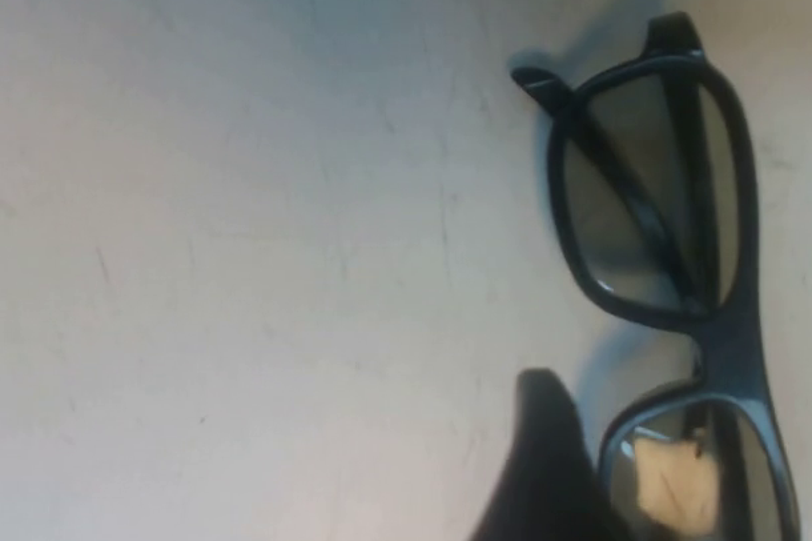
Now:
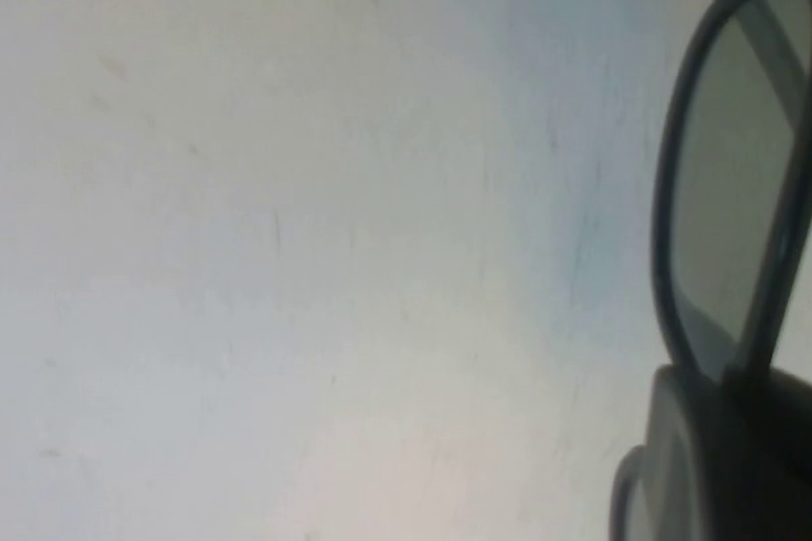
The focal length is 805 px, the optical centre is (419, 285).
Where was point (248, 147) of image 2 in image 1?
[56, 209]
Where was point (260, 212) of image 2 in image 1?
[84, 277]
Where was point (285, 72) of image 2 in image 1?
[80, 122]
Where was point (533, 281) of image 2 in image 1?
[397, 293]
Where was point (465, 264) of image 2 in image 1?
[321, 289]
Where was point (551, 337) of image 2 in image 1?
[431, 349]
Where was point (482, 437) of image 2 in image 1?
[383, 475]
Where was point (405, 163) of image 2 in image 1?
[232, 194]
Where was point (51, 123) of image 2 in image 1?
out of view
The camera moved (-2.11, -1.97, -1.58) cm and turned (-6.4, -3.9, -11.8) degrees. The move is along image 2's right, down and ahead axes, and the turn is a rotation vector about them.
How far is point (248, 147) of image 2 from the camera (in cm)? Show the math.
Same point in image 1: (56, 209)
Lens distortion: small
Corrected for the turn = (56, 209) rotated by (6.4, 3.9, 11.8) degrees = (145, 54)
Disparity in x = 145 - 248 = -103 px
Pixels from centre = 145 - 419 = -274 px
Depth = (focal length * move right - pixels from centre * move ahead) / disparity = (805 * (-2.11) - (-274) * (-1.58)) / (-103) = (-1698.55 - 432.92) / (-103) = -2131.47 / (-103) = 20.7 cm
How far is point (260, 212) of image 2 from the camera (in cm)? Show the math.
Same point in image 1: (84, 277)
Lens distortion: small
Corrected for the turn = (84, 277) rotated by (6.4, 3.9, 11.8) degrees = (160, 126)
Disparity in x = 160 - 260 = -100 px
Pixels from centre = 160 - 419 = -259 px
Depth = (focal length * move right - pixels from centre * move ahead) / disparity = (805 * (-2.11) - (-259) * (-1.58)) / (-100) = (-1698.55 - 409.22) / (-100) = -2107.77 / (-100) = 21.1 cm
